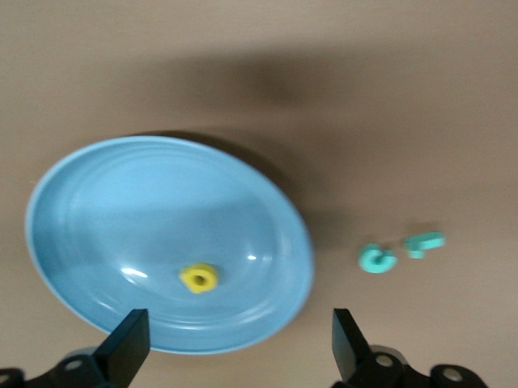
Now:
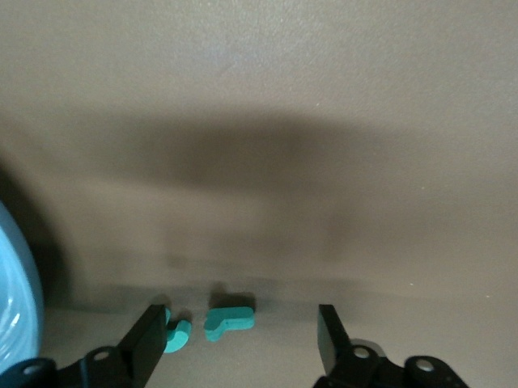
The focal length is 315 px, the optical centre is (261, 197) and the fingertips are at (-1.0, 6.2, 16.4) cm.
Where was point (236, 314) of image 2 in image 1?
[427, 238]
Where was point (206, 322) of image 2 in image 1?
[407, 246]
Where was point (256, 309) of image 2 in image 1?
[442, 231]
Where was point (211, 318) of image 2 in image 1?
[409, 243]
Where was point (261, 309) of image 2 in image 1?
[446, 230]
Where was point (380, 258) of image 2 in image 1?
out of view
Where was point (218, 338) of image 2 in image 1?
[422, 255]
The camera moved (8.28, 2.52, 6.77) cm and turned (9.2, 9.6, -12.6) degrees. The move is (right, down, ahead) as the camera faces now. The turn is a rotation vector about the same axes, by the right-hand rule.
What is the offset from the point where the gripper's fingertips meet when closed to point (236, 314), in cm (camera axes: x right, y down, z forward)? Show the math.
Same point in image 1: (427, 238)
Lens distortion: small
Corrected for the turn = (427, 238) rotated by (-9.2, -9.6, 12.6) degrees = (352, 315)
Shift in x = 352 - 236 = 116 px
Pixels from centre = 352 - 261 = 91 px
Depth = (focal length · move right - pixels from centre · move ahead) / shift = (315 · 8.28 - 91 · 6.77) / 116 = (2608.2 - 616.07) / 116 = 1992.13 / 116 = 17.2 cm
Right of the camera = (x - centre x) · depth / focal length = (236 - 261) · 17.2 / 315 = -1.4 cm
Down from the camera = (y - centre y) · depth / focal length = (314 - 197) · 17.2 / 315 = 6.4 cm
From the fingertips = (right, down, depth) - fingertips = (-1.4, 6.4, 17.2) - (-1.0, 6.2, 16.4) = (-0.4, 0.2, 0.8) cm
Between the fingers? maybe
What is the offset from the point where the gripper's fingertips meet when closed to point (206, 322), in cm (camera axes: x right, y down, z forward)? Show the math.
Same point in image 1: (407, 246)
Lens distortion: small
Corrected for the turn = (407, 246) rotated by (-9.2, -9.6, 12.6) degrees = (333, 320)
Shift in x = 333 - 206 = 127 px
Pixels from centre = 333 - 261 = 72 px
Depth = (focal length · move right - pixels from centre · move ahead) / shift = (315 · 8.28 - 72 · 6.77) / 127 = (2608.2 - 487.44) / 127 = 2120.76 / 127 = 16.7 cm
Right of the camera = (x - centre x) · depth / focal length = (206 - 261) · 16.7 / 315 = -2.9 cm
Down from the camera = (y - centre y) · depth / focal length = (322 - 197) · 16.7 / 315 = 6.6 cm
From the fingertips = (right, down, depth) - fingertips = (-2.9, 6.6, 16.7) - (-1.0, 6.2, 16.4) = (-1.9, 0.4, 0.3) cm
Between the fingers? yes
